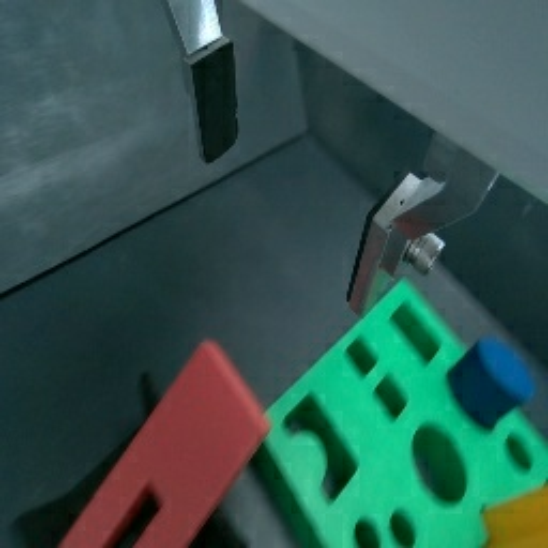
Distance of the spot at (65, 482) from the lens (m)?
Looking through the camera, the spot at (65, 482) is about 0.272 m away.
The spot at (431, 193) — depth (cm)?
The camera is separated from the spot at (431, 193) by 9.4 cm.
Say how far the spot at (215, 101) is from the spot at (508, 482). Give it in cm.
The distance of the spot at (215, 101) from the spot at (508, 482) is about 35.0 cm.
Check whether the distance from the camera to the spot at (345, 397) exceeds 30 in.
No
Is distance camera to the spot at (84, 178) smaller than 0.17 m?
No
